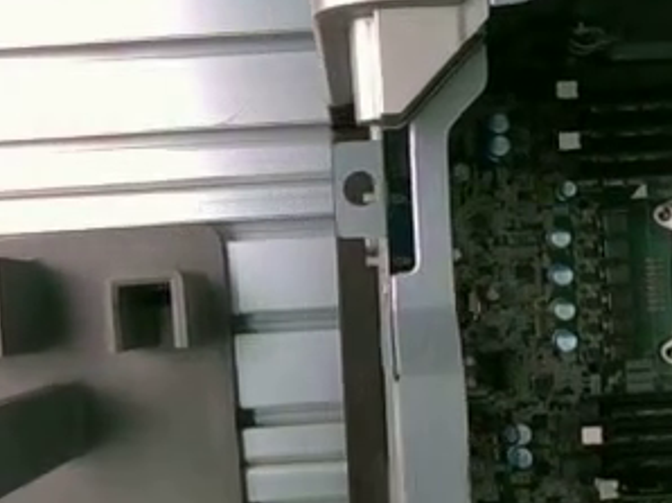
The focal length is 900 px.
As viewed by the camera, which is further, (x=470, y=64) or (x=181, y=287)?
(x=181, y=287)

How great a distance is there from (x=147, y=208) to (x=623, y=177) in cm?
19.9

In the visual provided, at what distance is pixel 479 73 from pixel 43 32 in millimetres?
234

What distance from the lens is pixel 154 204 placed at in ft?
1.263

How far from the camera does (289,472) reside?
0.377 m

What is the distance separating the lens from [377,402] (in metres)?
0.359

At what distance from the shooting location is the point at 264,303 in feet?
1.251

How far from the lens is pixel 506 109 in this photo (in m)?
0.362

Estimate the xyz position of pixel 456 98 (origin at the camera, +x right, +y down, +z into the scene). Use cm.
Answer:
(3.1, -3.9, 22.7)

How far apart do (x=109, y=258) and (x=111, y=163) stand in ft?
0.134

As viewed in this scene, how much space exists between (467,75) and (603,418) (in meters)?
0.182

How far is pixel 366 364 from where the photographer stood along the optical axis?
1.183 ft

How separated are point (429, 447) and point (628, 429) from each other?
174 mm

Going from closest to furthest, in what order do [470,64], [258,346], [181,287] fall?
1. [470,64]
2. [181,287]
3. [258,346]

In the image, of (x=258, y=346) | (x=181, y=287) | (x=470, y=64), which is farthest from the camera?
(x=258, y=346)

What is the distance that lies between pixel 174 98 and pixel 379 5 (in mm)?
189

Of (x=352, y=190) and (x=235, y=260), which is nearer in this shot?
(x=352, y=190)

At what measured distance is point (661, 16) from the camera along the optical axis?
29.3cm

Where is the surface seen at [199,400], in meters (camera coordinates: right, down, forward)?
(-0.056, 0.062, 0.375)

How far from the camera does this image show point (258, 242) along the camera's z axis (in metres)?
0.383

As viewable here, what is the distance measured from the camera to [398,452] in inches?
8.28

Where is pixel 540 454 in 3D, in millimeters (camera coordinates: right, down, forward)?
(82, 82, 355)

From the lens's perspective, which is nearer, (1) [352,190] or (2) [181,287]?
(1) [352,190]
